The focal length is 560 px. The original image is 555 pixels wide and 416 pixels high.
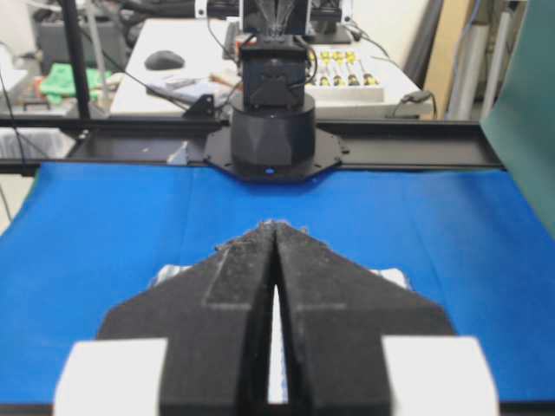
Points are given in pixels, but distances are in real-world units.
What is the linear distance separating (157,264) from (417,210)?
33.1cm

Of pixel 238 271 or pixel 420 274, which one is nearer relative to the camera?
pixel 238 271

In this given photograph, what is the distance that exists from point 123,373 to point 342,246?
22.77 inches

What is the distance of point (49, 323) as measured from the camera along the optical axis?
53.3cm

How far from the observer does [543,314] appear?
1.802 feet

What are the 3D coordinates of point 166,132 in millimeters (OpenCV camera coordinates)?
(-178, -140, 938)

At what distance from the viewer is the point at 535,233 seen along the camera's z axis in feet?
2.195

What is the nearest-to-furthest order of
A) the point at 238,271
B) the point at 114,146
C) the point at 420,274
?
the point at 238,271 → the point at 420,274 → the point at 114,146

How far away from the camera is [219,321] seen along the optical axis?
0.084 meters

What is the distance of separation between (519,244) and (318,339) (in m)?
0.632

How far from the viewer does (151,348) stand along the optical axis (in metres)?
0.078

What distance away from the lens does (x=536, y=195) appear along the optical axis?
0.718m

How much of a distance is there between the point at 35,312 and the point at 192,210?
0.235 metres

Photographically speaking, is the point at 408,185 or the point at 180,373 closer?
the point at 180,373

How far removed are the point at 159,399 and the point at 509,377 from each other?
47.1 cm

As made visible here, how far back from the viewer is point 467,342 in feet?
0.262

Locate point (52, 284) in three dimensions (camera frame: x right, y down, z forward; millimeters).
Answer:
(-229, 71, 583)

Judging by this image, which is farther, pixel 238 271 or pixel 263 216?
pixel 263 216

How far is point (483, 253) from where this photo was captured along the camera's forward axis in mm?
635

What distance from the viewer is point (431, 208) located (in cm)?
71.9

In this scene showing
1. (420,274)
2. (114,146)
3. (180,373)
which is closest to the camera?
(180,373)

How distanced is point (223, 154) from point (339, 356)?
2.467 ft

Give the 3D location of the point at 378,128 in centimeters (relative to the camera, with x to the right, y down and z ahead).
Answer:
(17.3, -14.5, 93.4)
